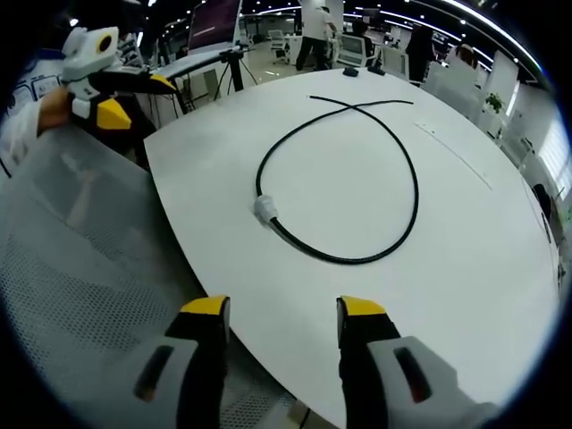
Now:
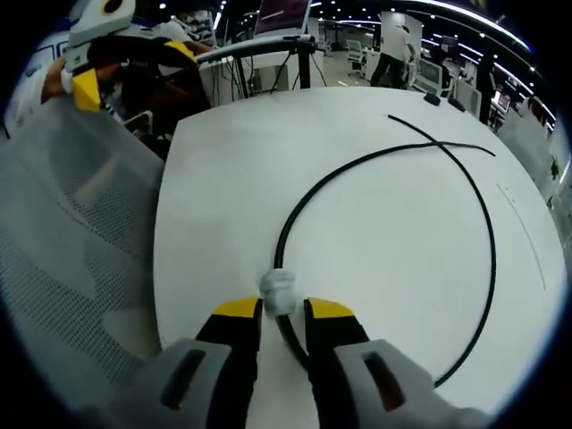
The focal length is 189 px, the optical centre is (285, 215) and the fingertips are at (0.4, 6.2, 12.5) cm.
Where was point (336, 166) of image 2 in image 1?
[273, 143]
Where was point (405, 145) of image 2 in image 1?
[323, 114]
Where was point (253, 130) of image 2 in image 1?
[210, 134]
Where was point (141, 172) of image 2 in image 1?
[135, 182]
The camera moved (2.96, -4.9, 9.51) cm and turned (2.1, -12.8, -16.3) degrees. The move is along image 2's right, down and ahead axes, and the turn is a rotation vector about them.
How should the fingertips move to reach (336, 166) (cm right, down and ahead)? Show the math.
In image 1: (273, 143)
Lens distortion: too large to triangulate
Depth by eye ≈ 21.1 cm
Right of the camera ≈ 6.0 cm
Down from the camera ≈ -5.8 cm
From the fingertips = (right, down, depth) − fingertips = (6.0, -5.8, 21.1) − (0.4, 6.2, 12.5) = (5.6, -12.0, 8.6) cm
Would closing now pinch that exact spot? no
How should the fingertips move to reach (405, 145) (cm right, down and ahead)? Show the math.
In image 1: (323, 114)
Lens distortion: too large to triangulate
Depth by eye ≈ 22.8 cm
Right of the camera ≈ 18.1 cm
Down from the camera ≈ -10.6 cm
From the fingertips = (right, down, depth) − fingertips = (18.1, -10.6, 22.8) − (0.4, 6.2, 12.5) = (17.7, -16.8, 10.3) cm
Would closing now pinch that exact spot? no
